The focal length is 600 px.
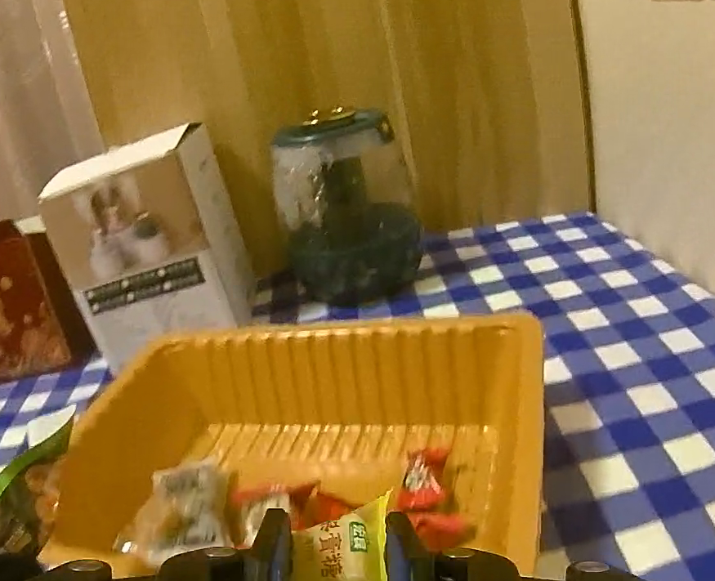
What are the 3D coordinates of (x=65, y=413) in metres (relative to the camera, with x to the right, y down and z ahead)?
(-0.260, 0.104, 0.494)

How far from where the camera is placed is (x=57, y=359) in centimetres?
55.7

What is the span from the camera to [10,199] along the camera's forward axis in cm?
141.8

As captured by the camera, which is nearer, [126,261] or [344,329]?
[344,329]

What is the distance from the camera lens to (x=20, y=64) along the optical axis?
1295mm

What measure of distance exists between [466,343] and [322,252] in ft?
0.670

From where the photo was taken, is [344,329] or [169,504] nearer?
[169,504]

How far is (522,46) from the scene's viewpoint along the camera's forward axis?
0.596 meters

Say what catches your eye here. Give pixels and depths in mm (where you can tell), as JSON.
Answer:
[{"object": "white box", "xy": [149, 240], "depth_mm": 486}, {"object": "clear-wrapped snack", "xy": [186, 506]}, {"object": "red tin", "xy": [3, 304], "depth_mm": 527}, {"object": "yellow-green candy", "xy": [337, 563], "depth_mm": 130}, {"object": "glass jar", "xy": [350, 207]}, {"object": "orange plastic tray", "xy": [337, 371], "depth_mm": 392}]

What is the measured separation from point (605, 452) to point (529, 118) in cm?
41.1

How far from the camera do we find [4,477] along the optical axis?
0.586ft

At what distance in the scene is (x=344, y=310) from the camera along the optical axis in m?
0.555

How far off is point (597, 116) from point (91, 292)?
21.37 inches

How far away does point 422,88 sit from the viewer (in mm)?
605

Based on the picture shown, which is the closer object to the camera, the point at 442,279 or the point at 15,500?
the point at 15,500

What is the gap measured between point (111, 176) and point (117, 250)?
6.5 centimetres

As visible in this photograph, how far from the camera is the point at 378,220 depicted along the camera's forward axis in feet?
1.728

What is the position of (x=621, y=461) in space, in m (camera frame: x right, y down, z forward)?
(0.153, 0.094, 0.320)
